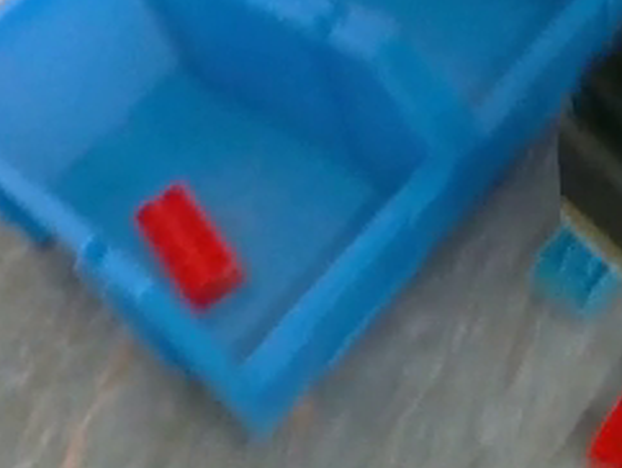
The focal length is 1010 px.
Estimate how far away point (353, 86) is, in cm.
45.9
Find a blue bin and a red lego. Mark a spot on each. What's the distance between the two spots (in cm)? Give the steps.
Blue bin: at (309, 32), depth ≈ 45.2 cm
Red lego: at (173, 222), depth ≈ 52.0 cm
Difference in the image plane ≈ 11.2 cm
Depth difference = 52.0 - 45.2 = 6.8 cm
Total distance = √(difference in the image plane² + depth difference²) = √(11.2² + 6.8²) = 13.1 cm
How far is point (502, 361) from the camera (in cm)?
45.0
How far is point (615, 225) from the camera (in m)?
0.311
